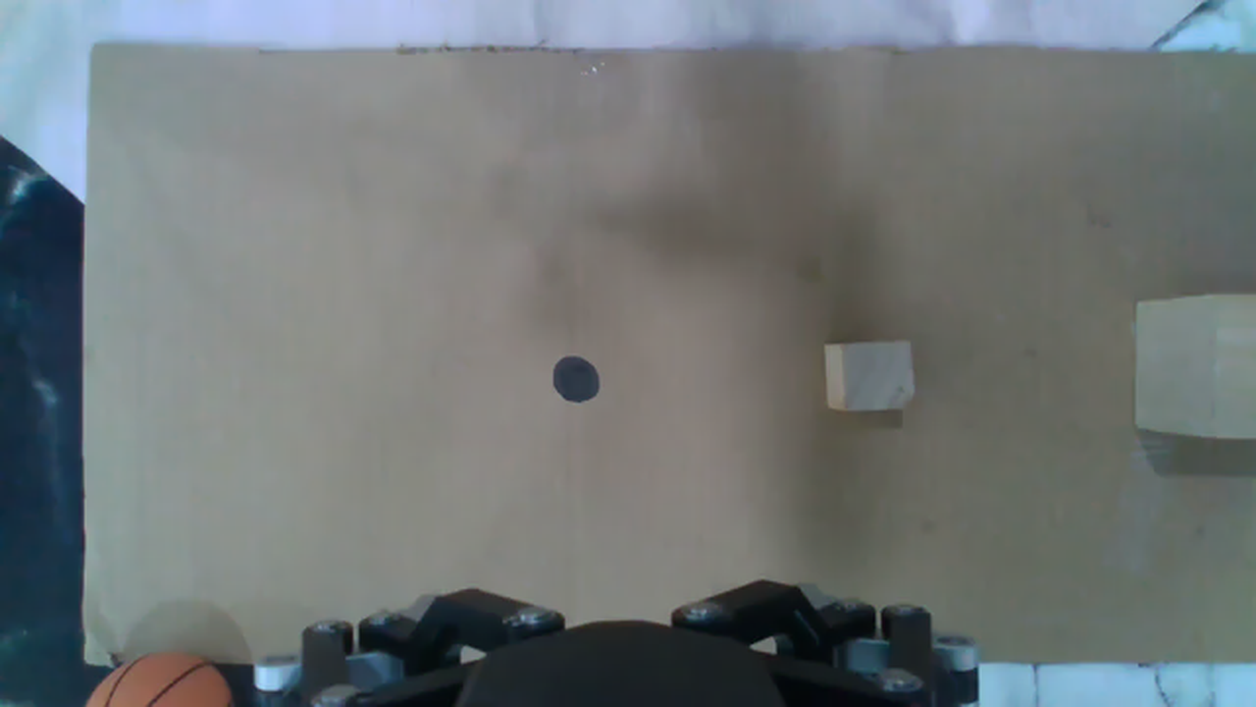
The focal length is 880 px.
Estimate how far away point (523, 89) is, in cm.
42.2
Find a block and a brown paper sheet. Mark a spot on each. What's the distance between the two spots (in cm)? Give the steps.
Block: pixel (870, 374), depth ≈ 39.1 cm
Brown paper sheet: pixel (389, 226), depth ≈ 42.0 cm
Difference in the image plane ≈ 23.1 cm
Depth difference = 42.0 − 39.1 = 2.9 cm
Total distance = √(difference in the image plane² + depth difference²) = √(23.1² + 2.9²) = 23.3 cm
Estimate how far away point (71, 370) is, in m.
0.418
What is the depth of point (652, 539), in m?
0.421
